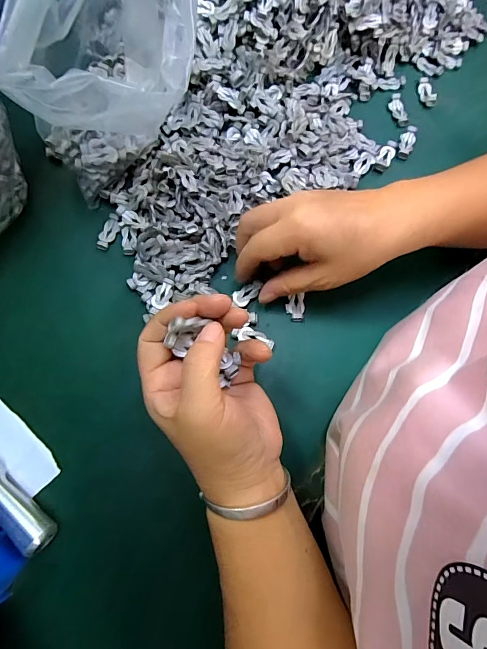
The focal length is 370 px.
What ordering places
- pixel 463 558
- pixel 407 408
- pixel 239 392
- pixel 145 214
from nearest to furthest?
pixel 463 558
pixel 407 408
pixel 239 392
pixel 145 214

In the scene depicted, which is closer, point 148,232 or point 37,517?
point 37,517

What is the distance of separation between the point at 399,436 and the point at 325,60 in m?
0.376

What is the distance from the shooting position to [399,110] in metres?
0.370

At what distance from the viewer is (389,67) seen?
37.8cm

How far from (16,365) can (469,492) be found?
30.8cm

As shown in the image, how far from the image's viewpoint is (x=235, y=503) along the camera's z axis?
20.5 centimetres

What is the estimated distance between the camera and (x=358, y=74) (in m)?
0.373

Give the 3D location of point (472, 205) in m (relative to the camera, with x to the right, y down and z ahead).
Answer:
(0.158, -0.082, 0.254)

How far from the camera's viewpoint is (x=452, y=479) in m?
0.143

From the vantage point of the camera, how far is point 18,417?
28.2cm

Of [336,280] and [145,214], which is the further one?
[145,214]

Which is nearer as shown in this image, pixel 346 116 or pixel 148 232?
pixel 148 232

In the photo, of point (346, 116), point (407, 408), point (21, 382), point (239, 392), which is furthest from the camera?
point (346, 116)

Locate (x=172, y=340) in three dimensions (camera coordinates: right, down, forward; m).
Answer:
(-0.043, 0.009, 0.222)

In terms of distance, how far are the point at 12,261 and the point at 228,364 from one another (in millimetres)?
224

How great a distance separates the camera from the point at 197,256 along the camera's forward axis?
0.315 meters

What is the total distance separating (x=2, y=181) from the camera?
276mm

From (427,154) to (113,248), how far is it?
30.9cm

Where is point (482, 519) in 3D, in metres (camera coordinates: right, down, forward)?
(0.079, 0.065, 0.122)

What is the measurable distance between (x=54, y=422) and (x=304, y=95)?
377mm

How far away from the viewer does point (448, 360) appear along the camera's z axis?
0.216 metres

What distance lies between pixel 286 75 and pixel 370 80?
0.289 ft
